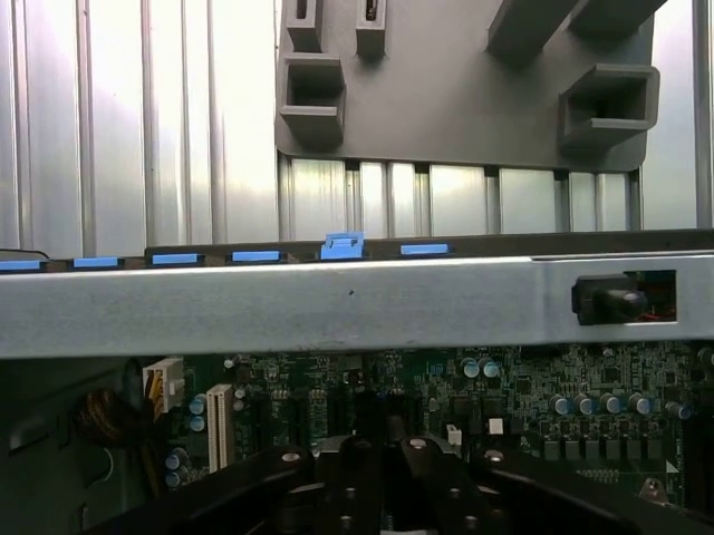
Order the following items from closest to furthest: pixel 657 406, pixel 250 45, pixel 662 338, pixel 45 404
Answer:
pixel 662 338 → pixel 45 404 → pixel 657 406 → pixel 250 45

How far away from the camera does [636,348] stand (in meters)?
0.227

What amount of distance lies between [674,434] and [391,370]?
0.151 meters

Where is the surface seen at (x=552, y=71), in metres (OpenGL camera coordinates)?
(0.110, 0.112, -0.242)

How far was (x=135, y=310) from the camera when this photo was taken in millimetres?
85

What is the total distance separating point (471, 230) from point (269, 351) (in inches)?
7.31

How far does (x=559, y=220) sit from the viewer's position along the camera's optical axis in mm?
246

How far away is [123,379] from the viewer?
21.4cm

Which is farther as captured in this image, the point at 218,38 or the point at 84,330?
the point at 218,38

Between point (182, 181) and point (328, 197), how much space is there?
8.5 cm

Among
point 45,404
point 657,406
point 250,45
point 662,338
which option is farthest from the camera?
point 250,45

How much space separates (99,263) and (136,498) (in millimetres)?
168

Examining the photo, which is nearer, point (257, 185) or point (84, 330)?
point (84, 330)

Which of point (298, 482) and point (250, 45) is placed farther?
point (250, 45)

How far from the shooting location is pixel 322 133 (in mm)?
233

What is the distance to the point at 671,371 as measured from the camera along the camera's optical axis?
22.6cm

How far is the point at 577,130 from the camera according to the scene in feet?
0.717

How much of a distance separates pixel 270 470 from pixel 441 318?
5.0cm

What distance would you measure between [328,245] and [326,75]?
137 mm

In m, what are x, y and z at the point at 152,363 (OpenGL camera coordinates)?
(-0.108, -0.048, -0.232)

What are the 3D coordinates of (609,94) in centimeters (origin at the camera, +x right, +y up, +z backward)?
(12.8, 9.0, -21.9)

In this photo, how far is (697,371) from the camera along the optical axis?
0.225 m

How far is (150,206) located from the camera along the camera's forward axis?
0.252 m
